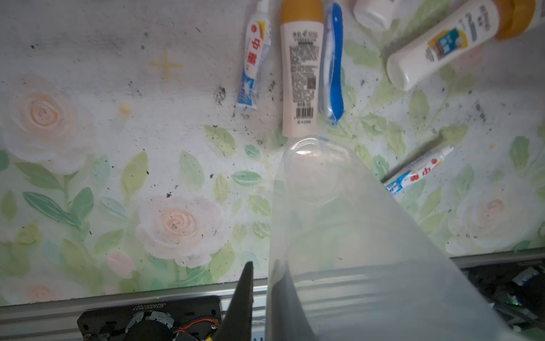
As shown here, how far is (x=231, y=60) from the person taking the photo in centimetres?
19.9

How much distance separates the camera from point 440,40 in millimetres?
186

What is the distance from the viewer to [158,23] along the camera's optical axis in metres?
0.18

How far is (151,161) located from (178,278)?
0.16 m

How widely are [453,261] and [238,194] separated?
1.181 ft

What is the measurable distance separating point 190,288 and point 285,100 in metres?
0.28

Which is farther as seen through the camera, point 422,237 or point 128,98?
point 422,237

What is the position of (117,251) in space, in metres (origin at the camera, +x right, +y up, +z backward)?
(-0.194, -0.106, -0.249)

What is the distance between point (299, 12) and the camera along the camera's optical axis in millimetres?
173

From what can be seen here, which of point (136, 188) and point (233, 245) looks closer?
point (136, 188)

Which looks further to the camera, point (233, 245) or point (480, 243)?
point (480, 243)

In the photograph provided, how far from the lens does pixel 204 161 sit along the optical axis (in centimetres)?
22.6

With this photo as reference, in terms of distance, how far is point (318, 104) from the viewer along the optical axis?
201 millimetres

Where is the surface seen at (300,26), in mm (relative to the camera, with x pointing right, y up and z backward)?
(31, 119, -175)

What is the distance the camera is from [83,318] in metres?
0.26

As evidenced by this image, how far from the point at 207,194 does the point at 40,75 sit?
0.20 metres

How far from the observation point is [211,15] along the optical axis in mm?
187

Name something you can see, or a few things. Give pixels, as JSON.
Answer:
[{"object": "clear cup", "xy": [339, 222]}]
